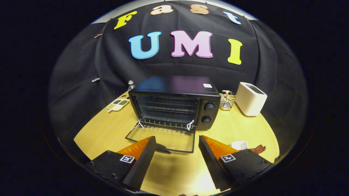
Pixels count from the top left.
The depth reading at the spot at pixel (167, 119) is 38 cm.
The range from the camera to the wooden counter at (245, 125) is 34 cm.
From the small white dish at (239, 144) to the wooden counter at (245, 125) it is 18 cm.
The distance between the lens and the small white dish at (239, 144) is 22 cm.
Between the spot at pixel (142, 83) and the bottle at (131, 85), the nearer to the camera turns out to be the spot at pixel (142, 83).
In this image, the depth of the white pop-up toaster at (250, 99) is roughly 35 cm.
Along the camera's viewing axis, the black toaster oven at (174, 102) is 45 cm out.
